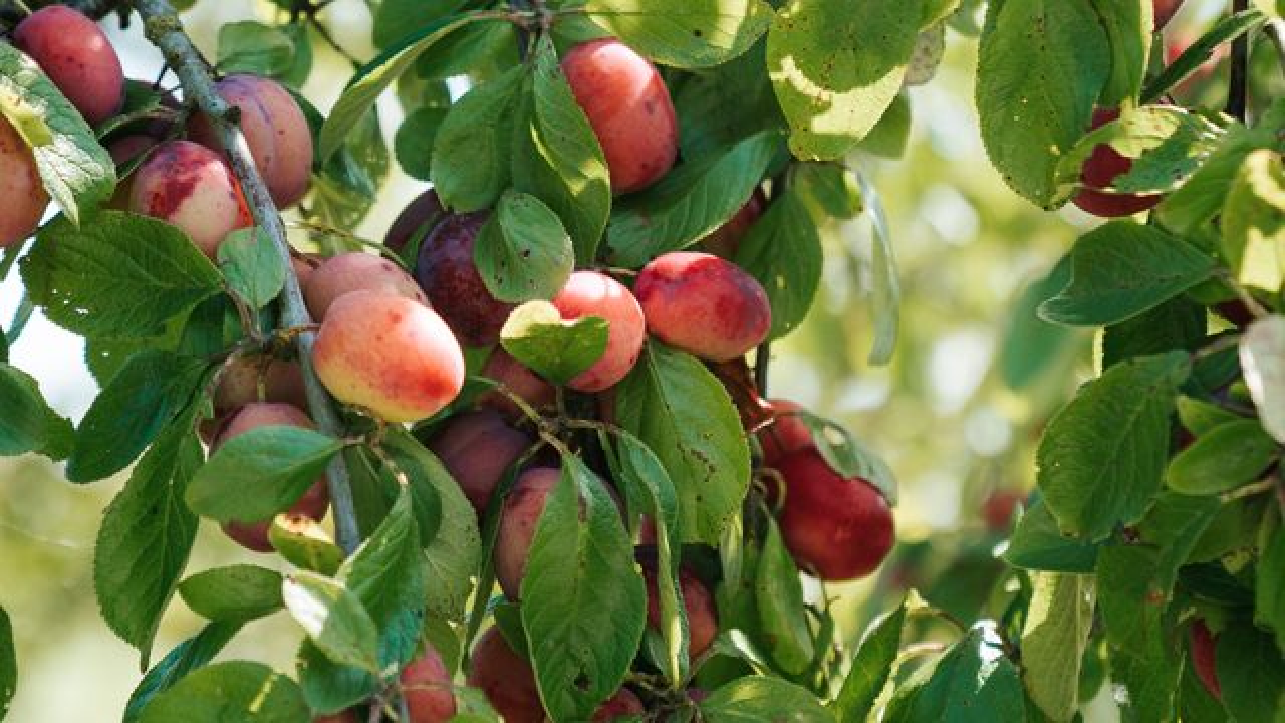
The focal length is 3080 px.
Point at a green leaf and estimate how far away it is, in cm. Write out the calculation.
Location: (147, 539)
Edge pixels: (121, 637), (181, 418)
Span in pixels = √((181 - 121)² + (637 - 418)²) = 227 px
True span ≈ 6.3 cm
Distance from the camera = focal length · true span / span in pixels = 3080 · 6.3 / 227 = 85.5 cm
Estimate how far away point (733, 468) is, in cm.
91.4
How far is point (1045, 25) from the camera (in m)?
0.883
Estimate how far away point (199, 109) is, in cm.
92.8
